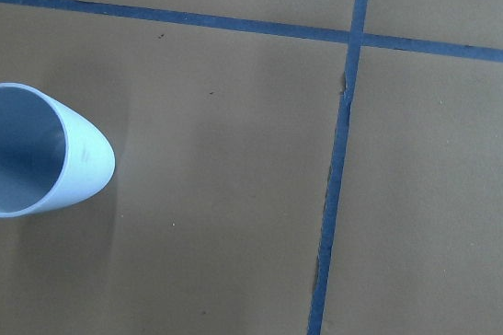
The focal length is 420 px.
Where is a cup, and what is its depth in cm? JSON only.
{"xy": [25, 155], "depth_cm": 32.8}
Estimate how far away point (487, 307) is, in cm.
32.2
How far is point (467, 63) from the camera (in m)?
0.34
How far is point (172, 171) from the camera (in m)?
0.35
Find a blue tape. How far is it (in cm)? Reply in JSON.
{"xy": [360, 5], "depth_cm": 34.6}
